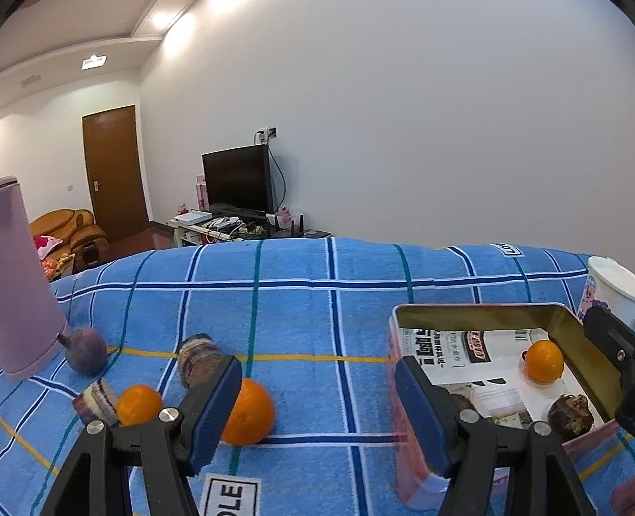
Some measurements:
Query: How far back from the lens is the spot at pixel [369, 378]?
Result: 0.200 m
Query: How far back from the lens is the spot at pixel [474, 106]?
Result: 0.896 m
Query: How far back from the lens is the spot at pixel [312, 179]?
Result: 1.582 m
